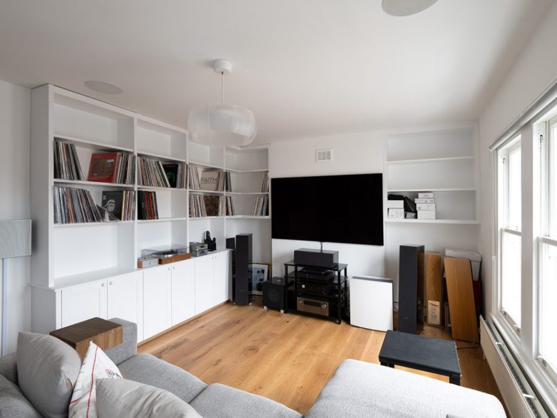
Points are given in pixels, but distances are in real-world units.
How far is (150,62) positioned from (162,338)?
2.67 meters

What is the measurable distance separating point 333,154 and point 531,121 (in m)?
2.45

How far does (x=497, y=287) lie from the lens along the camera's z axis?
2672 mm

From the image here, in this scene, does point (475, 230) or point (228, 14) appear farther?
point (475, 230)

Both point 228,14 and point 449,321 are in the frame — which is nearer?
point 228,14

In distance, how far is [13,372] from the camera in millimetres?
1425

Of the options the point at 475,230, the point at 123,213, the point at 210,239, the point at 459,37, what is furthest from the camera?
the point at 210,239

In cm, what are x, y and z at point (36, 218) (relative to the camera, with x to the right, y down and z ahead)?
(-201, 8, 246)

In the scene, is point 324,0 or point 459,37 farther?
point 459,37

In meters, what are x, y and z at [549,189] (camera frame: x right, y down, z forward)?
(1.53, -0.11, 1.73)

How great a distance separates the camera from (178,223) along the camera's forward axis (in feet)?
12.5

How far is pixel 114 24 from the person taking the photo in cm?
161

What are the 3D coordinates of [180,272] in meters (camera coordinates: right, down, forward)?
(-1.15, 0.74, 3.48)

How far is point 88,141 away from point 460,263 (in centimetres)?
382

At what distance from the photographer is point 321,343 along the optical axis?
3.15 m

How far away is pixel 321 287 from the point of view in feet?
12.4

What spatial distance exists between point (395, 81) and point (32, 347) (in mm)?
2804

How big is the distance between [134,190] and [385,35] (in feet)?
8.49

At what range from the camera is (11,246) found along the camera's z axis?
2255 millimetres

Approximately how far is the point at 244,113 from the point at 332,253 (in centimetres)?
239

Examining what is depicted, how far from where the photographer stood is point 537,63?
1669mm

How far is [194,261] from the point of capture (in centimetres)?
368

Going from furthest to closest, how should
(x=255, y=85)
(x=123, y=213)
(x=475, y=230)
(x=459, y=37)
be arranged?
(x=475, y=230)
(x=123, y=213)
(x=255, y=85)
(x=459, y=37)
